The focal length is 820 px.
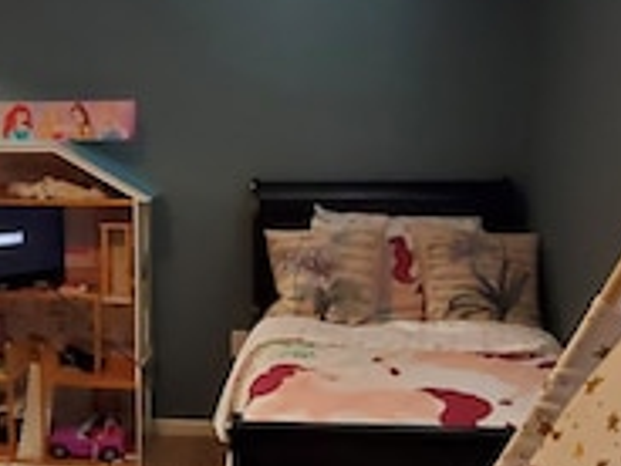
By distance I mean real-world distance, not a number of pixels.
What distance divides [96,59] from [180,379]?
135 centimetres

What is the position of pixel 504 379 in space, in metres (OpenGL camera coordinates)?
(0.48, -0.39, -2.31)

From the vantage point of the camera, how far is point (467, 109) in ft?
10.9

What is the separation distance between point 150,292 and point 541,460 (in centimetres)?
246

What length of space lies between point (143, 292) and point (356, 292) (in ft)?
2.71

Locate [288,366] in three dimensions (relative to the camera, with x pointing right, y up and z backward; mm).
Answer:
(-83, -378, -2361)

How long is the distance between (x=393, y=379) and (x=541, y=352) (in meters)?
0.57

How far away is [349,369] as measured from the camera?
2.34m

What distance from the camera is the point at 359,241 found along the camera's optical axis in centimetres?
302

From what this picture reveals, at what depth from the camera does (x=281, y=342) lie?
2.60 m

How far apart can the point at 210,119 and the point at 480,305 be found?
122 cm

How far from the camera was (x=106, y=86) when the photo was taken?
3195 mm

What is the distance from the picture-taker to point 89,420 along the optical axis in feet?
10.5

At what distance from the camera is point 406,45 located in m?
3.28

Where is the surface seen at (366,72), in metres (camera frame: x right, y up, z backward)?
(0.18, 0.62, -3.28)

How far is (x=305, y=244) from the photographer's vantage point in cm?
303

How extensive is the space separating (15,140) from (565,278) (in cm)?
204

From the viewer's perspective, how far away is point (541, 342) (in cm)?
271
